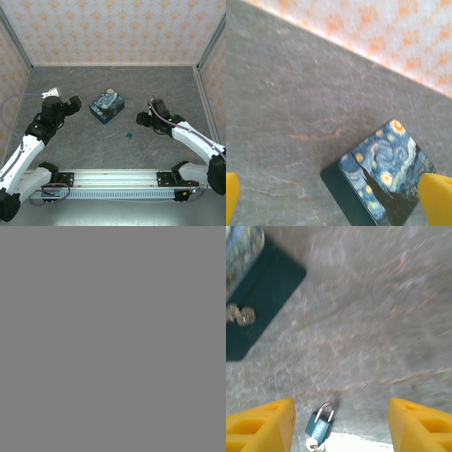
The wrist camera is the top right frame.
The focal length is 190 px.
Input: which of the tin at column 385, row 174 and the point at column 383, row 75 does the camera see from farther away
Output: point at column 383, row 75
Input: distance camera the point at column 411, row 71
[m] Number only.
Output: 0.634
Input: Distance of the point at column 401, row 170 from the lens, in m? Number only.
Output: 0.314
